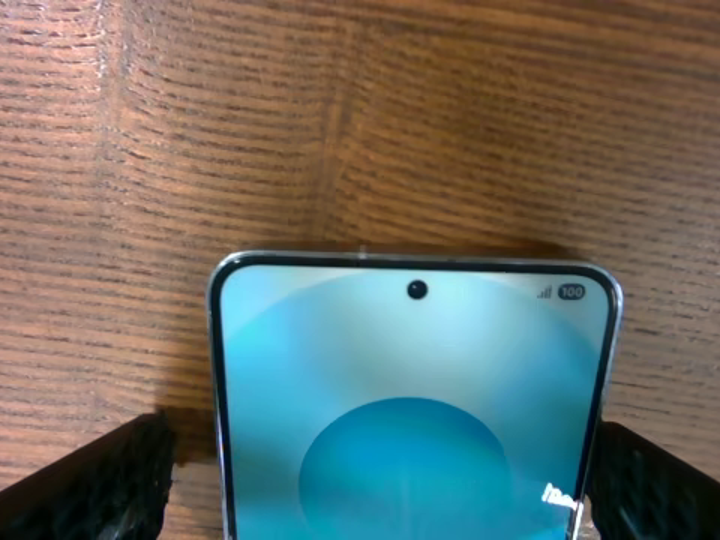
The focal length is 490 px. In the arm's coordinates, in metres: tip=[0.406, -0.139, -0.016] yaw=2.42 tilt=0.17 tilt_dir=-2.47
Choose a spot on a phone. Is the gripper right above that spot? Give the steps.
Phone: at (411, 366)
Where the gripper would land: (380, 443)
Gap right in the picture ≈ 0.005 m
Gap up in the picture ≈ 0.019 m
Picture right, in the arm's axes = (cos(yaw), sin(yaw)) = (cos(2.42), sin(2.42)) = (-0.751, 0.661)
Picture up, in the arm's axes = (-sin(yaw), cos(yaw)) = (-0.661, -0.751)
Move = gap right × picture right + gap up × picture up = 0.005 × (-0.751, 0.661) + 0.019 × (-0.661, -0.751) = (-0.016, -0.011) m
Target = tip + move = (0.406, -0.139) + (-0.016, -0.011) = (0.390, -0.150) m
Distance to move = √((-0.016)² + (-0.011)²) = 0.019 m
Lined up (within 0.02 m)? 0.019 < 0.02, so yes
